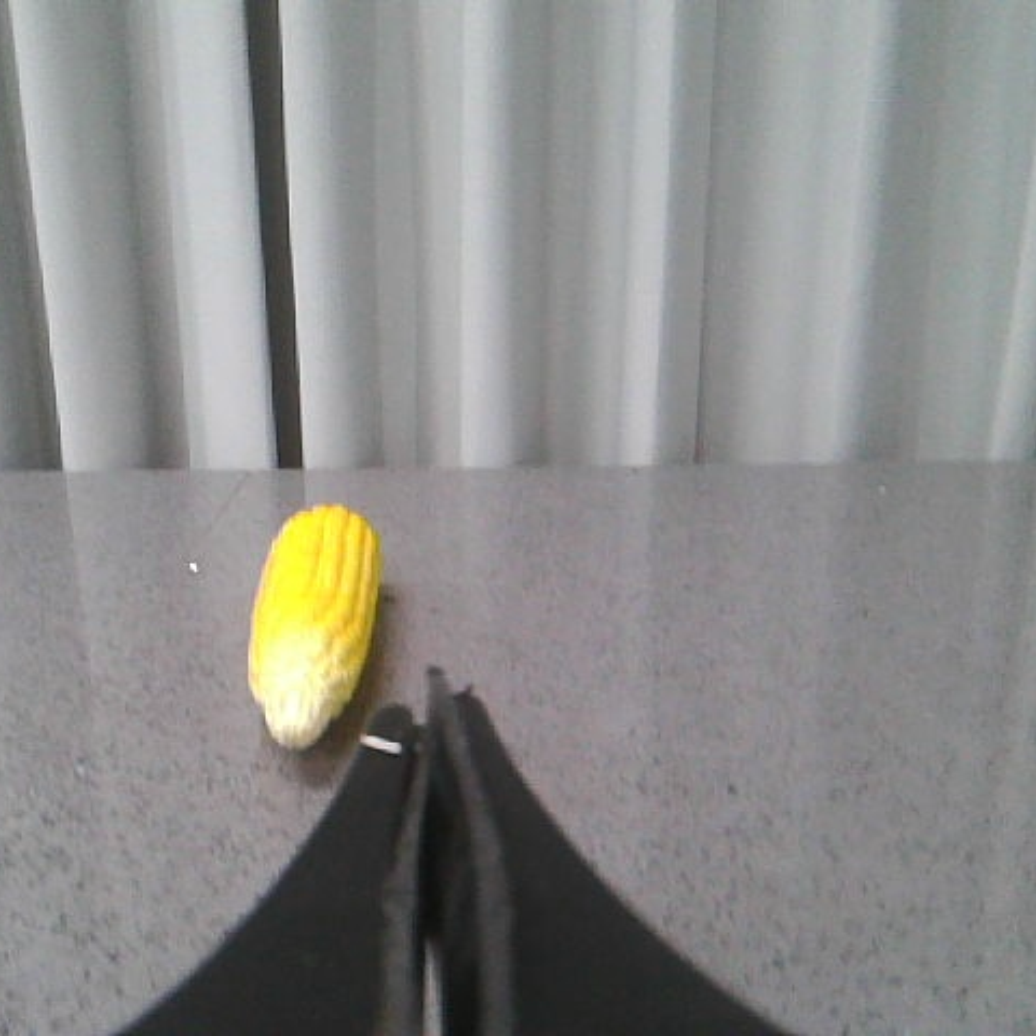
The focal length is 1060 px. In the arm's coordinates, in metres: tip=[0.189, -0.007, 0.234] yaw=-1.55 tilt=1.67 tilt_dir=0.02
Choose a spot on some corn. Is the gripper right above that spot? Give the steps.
Corn: pixel (320, 577)
Going straight down, the gripper lands: below the image
Gap right in the image: about -0.047 m
Gap up in the image: about 0.296 m
Image right, in the arm's axes = (cos(yaw), sin(yaw)) = (cos(-1.55), sin(-1.55)) = (0.021, -1.000)
Image up, in the arm's axes = (-sin(yaw), cos(yaw)) = (1.000, 0.021)
Move = gap right * image right + gap up * image up = -0.047 * (0.021, -1.000) + 0.296 * (1.000, 0.021) = (0.295, 0.053) m
New position = tip + move = (0.189, -0.007) + (0.295, 0.053) = (0.484, 0.046) m
Length of the move = sqrt(0.295^2 + 0.053^2) = 0.300 m
Lined up (within 0.02 m)? 0.300 >= 0.02, so no
